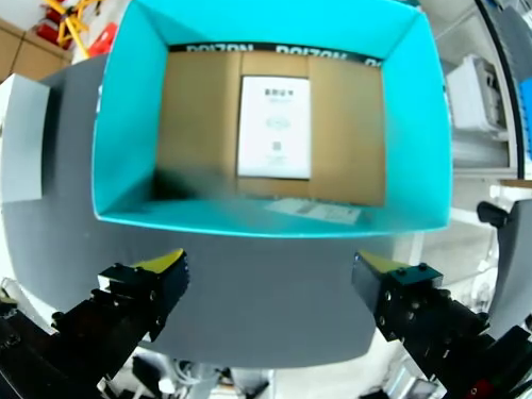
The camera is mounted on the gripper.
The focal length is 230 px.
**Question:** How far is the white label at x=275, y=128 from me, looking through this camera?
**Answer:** 13.7 inches.

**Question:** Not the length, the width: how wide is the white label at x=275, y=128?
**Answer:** 4.3 inches.

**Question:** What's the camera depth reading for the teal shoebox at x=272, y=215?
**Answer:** 9.8 inches.

